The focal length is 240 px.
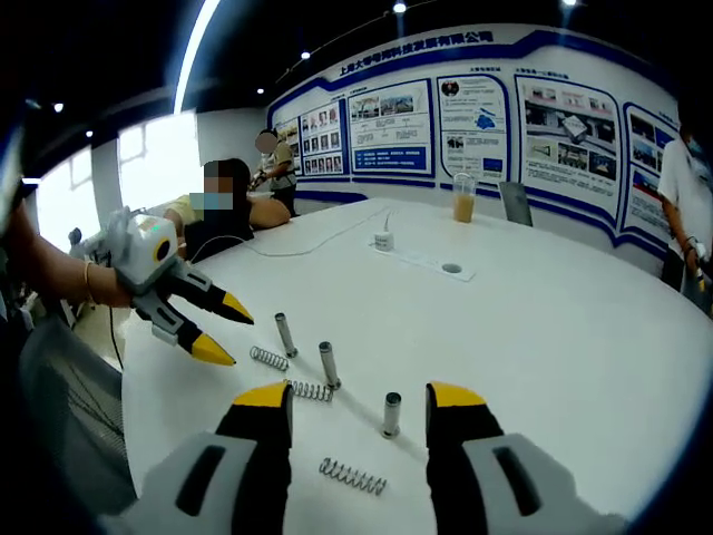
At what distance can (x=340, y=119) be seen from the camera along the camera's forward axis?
2.634 metres

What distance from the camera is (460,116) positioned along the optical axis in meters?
1.627

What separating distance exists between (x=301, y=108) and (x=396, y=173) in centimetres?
216.9

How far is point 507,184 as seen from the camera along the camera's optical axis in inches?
35.72

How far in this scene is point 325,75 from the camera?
2.414 m

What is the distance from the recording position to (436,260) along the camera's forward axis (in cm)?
48.1

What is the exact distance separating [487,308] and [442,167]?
2.113 meters

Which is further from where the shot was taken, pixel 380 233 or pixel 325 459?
pixel 380 233

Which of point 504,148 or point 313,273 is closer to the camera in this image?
point 313,273

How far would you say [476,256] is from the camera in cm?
49.2

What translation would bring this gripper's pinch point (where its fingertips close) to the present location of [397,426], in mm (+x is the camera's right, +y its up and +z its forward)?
(26, -62, 37)

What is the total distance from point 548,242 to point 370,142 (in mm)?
2454

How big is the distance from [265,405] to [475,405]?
8.6cm

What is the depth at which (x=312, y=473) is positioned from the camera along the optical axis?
13.5cm

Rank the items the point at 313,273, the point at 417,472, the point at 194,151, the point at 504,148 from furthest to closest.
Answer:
the point at 194,151
the point at 504,148
the point at 313,273
the point at 417,472

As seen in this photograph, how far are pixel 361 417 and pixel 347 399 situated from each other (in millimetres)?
25

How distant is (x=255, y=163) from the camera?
4140 millimetres

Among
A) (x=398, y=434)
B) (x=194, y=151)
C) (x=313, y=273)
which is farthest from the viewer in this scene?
(x=194, y=151)

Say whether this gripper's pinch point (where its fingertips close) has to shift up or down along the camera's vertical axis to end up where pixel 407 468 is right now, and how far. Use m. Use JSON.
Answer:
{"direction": "down", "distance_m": 0.092}

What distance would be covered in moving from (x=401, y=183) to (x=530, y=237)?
2.046 meters

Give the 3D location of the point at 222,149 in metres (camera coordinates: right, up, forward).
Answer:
(-2.723, 2.474, 3.542)

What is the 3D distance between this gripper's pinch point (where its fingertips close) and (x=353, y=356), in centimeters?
13.7

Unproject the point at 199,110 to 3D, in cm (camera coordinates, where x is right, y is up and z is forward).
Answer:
(-308.0, 315.9, 284.2)

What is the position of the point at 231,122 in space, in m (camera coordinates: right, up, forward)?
(-2.589, 3.071, 3.414)

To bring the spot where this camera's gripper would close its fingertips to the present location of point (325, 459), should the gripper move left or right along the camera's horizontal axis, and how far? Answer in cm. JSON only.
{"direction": "left", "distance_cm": 3.2}

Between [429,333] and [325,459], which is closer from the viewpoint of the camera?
[325,459]

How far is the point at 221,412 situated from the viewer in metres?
0.179
